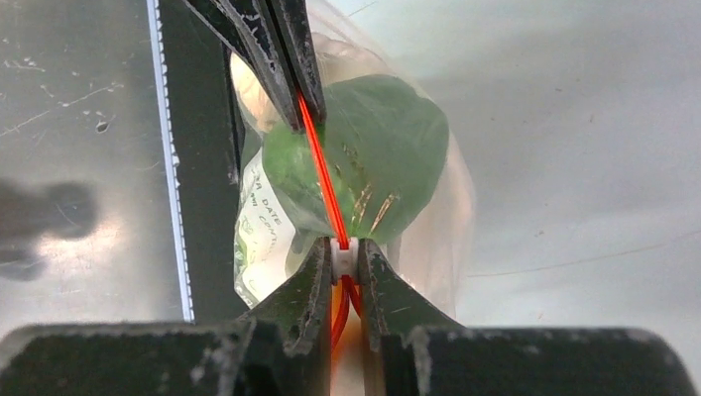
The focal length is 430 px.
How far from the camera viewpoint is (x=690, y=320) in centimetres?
35.7

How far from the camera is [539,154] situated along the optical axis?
0.372 m

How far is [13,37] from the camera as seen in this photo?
1.355 ft

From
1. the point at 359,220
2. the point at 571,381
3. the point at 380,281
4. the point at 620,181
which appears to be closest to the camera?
the point at 571,381

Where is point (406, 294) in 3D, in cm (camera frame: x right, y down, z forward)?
(1.2, 2.1, 9.3)

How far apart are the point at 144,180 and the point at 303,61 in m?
0.320

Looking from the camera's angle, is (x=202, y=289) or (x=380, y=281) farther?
(x=202, y=289)

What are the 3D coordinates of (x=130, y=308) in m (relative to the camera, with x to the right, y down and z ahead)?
(-0.206, 0.103, 0.395)

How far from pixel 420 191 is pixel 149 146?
1.039 feet

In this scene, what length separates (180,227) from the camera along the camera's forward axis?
1.291ft

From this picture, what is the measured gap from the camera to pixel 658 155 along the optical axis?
364mm

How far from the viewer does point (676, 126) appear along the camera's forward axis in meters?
0.363

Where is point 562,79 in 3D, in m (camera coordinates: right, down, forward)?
(0.186, -0.104, 0.372)

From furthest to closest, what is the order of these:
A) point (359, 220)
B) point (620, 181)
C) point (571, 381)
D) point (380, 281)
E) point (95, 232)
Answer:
point (95, 232), point (620, 181), point (359, 220), point (380, 281), point (571, 381)

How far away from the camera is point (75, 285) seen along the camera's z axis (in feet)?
1.313

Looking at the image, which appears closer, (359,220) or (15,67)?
(359,220)

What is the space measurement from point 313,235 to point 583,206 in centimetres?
29.4

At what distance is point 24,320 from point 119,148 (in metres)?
0.189

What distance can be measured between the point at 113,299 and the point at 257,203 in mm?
290

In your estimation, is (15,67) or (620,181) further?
(15,67)

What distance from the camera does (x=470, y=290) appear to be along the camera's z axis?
1.222 feet

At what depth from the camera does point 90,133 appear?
1.323 feet

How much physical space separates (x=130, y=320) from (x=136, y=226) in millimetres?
88
